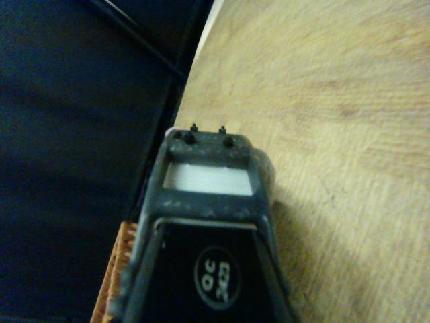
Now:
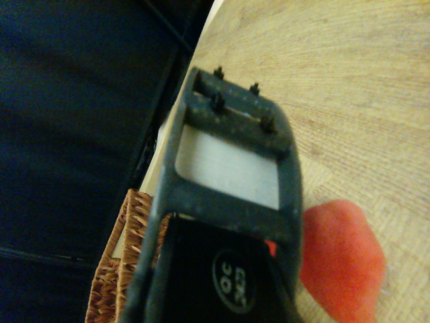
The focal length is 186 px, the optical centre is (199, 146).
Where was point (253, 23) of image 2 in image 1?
[243, 28]
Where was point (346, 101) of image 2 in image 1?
[371, 44]
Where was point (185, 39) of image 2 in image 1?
[178, 68]
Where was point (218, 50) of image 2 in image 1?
[211, 65]
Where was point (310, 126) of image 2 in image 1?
[332, 87]
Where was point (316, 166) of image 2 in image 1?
[353, 128]
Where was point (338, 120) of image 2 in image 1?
[368, 66]
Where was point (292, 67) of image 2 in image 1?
[292, 43]
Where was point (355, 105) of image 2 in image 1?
[384, 42]
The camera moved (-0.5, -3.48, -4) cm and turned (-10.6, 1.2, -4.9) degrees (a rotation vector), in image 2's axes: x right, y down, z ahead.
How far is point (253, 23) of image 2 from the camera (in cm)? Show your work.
Same point in image 1: (243, 28)
Lens distortion: small
With the camera's turn undone = (243, 28) rotated by (10.6, -1.2, 4.9) degrees = (258, -21)
Parallax in y = -21 - 23 = -44 px
Pixels from centre = -21 - 146 = -167 px
Depth = (focal length * move down - pixels from centre * move ahead) / parallax = (186 * (-3.48) - (-167) * (-4)) / (-44) = (-647.28 - 668) / (-44) = -1315.28 / (-44) = 29.9 cm
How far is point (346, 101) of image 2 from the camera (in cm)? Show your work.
Same point in image 1: (371, 44)
Lens distortion: too large to triangulate
Depth by eye: about 13.0 cm
